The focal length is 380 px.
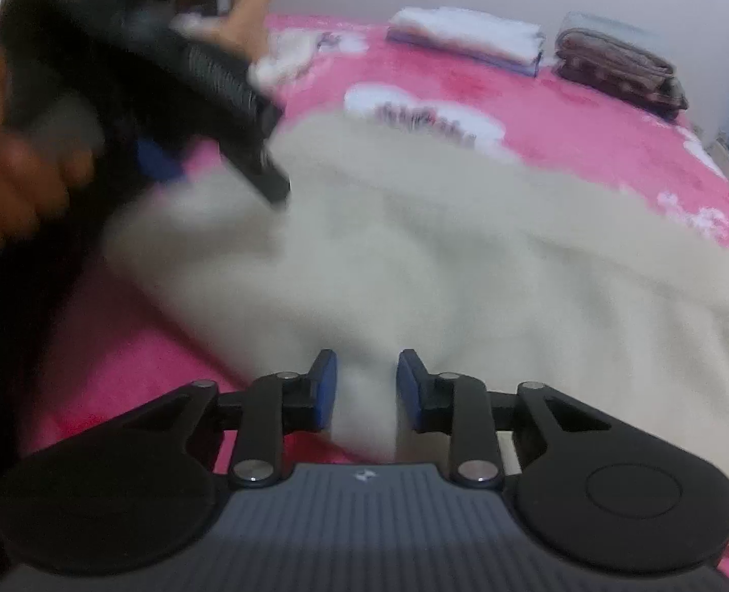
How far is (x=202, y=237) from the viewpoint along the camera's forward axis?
0.172 metres

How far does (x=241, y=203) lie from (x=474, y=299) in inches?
4.93

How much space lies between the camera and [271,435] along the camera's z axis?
0.070 metres

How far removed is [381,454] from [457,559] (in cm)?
8.2

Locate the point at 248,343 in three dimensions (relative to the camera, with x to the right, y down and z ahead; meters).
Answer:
(-0.046, 0.019, 0.146)

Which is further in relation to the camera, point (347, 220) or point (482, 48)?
point (482, 48)

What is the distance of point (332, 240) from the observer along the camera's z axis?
0.558ft

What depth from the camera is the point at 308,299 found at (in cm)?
15.2

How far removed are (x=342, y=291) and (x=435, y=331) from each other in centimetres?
4.0

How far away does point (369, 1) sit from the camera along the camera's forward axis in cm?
135.6

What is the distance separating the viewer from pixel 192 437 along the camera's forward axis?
0.067 meters

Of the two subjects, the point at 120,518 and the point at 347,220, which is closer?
the point at 120,518

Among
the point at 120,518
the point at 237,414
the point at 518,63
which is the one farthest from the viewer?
the point at 518,63

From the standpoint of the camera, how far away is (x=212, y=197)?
19.7 centimetres

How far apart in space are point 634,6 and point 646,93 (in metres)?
0.979

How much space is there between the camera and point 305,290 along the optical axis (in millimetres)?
154

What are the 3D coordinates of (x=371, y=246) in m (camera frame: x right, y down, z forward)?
(0.003, -0.022, 0.167)

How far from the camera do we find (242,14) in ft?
1.407

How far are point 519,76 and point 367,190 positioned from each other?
612mm

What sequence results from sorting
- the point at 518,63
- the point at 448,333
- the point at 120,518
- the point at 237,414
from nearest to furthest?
1. the point at 120,518
2. the point at 237,414
3. the point at 448,333
4. the point at 518,63

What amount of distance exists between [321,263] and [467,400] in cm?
9.5

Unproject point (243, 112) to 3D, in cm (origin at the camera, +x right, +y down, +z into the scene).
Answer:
(-4.3, -6.4, 11.8)
